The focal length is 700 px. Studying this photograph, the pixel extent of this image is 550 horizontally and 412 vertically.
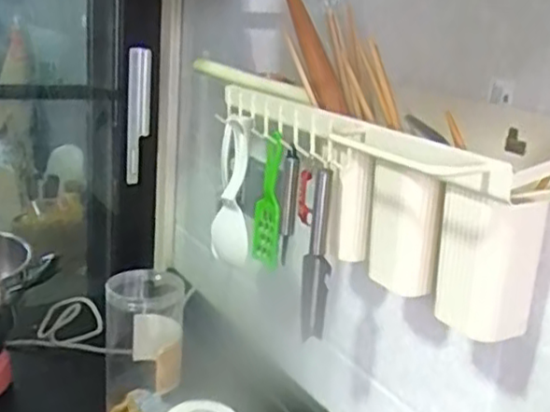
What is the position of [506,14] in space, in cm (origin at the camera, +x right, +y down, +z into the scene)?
(19.9, -16.5, 61.2)

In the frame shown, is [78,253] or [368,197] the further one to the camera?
[78,253]

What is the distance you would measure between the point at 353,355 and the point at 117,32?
84.6 cm

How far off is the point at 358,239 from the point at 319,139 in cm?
11.2

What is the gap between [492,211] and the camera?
0.547 m

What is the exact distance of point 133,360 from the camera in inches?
38.39

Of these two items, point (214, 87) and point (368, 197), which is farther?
point (214, 87)

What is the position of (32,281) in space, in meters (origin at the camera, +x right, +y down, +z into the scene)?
(-0.317, 0.100, 0.910)

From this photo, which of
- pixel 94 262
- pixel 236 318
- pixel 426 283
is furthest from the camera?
pixel 94 262

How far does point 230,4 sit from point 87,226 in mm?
584

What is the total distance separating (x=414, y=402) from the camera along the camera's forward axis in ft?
2.475

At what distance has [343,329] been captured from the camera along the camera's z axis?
0.868m

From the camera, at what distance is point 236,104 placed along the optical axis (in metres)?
0.849

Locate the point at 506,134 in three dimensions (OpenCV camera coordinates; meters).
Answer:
(0.201, -0.062, 0.618)

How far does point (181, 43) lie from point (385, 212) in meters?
0.684

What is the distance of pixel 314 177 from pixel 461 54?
0.188 meters

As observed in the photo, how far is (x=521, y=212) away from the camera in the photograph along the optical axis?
0.547 meters

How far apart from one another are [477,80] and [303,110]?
178 millimetres

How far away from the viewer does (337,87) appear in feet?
2.453

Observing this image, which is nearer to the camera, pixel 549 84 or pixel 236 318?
pixel 549 84

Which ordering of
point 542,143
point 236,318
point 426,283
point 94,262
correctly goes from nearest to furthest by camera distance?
1. point 542,143
2. point 426,283
3. point 236,318
4. point 94,262

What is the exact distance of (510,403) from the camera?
2.119ft

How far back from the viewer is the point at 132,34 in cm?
138.6
